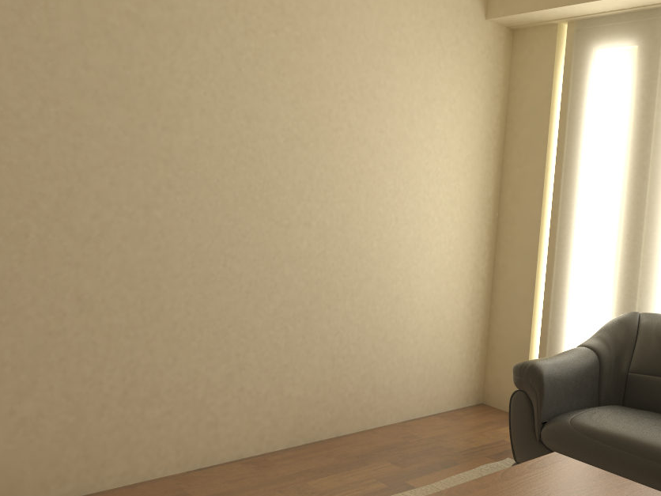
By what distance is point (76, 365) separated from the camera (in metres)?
3.07

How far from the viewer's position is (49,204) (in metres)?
2.92

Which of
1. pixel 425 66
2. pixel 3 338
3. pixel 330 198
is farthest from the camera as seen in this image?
pixel 425 66

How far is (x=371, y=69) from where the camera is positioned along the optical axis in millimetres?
3951

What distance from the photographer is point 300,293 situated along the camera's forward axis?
3.81 meters

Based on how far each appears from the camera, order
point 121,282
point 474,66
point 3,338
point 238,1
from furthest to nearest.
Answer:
point 474,66 > point 238,1 > point 121,282 > point 3,338

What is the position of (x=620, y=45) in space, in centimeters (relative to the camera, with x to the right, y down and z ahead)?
(173, -121, 411)

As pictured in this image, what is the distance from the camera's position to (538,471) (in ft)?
8.17

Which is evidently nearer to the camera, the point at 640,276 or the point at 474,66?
the point at 640,276

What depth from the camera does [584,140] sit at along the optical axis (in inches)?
169

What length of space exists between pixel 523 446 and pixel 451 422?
3.52ft

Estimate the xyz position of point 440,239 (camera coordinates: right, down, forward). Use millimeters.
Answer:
(708, -56, 4483)

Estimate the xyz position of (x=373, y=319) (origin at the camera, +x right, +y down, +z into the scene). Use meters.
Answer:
(0.26, 0.43, 4.18)

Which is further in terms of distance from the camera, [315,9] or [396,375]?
[396,375]

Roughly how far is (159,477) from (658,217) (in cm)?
302

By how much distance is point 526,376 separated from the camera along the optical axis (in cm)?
342

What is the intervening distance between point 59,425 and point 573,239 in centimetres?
309

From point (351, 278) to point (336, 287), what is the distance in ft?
0.39

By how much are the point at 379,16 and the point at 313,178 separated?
40.3 inches

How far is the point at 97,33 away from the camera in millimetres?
2961

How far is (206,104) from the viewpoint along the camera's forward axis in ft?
10.9

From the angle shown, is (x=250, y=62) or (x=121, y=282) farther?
(x=250, y=62)

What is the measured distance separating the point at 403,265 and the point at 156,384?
1679 millimetres
